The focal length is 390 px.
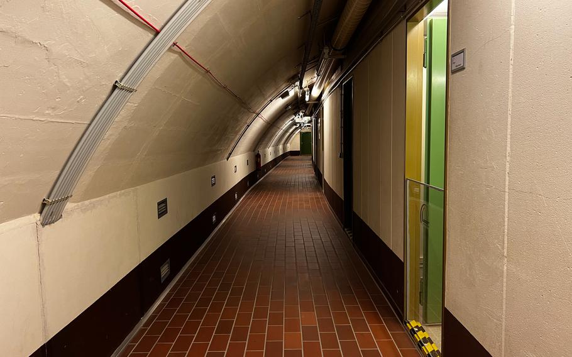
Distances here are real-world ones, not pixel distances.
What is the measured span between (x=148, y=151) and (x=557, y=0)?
2.98 metres

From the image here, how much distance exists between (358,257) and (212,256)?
6.89ft

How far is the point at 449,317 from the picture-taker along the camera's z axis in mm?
2447

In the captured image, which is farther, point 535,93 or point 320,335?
point 320,335

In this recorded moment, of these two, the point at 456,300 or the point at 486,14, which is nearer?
the point at 486,14

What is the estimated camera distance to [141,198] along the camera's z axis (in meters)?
3.62

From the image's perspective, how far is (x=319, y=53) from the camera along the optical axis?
7109 millimetres

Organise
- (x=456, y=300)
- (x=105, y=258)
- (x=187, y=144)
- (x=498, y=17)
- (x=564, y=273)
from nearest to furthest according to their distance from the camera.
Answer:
(x=564, y=273) < (x=498, y=17) < (x=456, y=300) < (x=105, y=258) < (x=187, y=144)

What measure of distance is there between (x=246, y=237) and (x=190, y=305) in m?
2.81

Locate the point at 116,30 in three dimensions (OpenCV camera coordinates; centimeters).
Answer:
(-81, -71, 185)

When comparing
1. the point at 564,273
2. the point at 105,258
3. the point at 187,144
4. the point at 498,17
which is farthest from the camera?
the point at 187,144

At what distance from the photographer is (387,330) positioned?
3.40 m

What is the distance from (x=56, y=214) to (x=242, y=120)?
5310 mm

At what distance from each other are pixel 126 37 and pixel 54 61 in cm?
46

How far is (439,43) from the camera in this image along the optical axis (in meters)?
3.33

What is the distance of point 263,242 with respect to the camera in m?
6.39

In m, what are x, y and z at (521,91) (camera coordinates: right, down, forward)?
(1.00, -0.37, 1.65)

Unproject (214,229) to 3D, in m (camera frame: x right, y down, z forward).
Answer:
(-1.32, 0.93, 7.11)

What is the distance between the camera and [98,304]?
9.01ft

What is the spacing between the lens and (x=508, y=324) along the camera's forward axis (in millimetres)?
1779

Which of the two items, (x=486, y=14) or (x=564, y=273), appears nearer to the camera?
(x=564, y=273)

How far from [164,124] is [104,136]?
1.05 meters

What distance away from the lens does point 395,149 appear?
3631 mm
